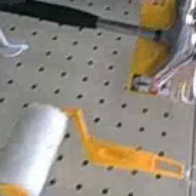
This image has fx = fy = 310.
The spot at pixel column 83, row 79 has a depth from the camera of 17 in.
From the roller at column 30, row 152 to the spot at pixel column 99, row 172 it is 5 in.
The z-distance from the camera to the roller at column 30, row 152 is 11 in.
The estimated depth of the spot at pixel column 149, row 165 from the camera is 11 in.
The spot at pixel column 99, row 172 and the spot at pixel column 109, row 53 differ in depth, and the closer of them is the spot at pixel column 99, row 172.
In camera coordinates, the spot at pixel column 90, row 43 has a depth of 19 in.
The spot at pixel column 176, row 75 sits 15 in from the camera.
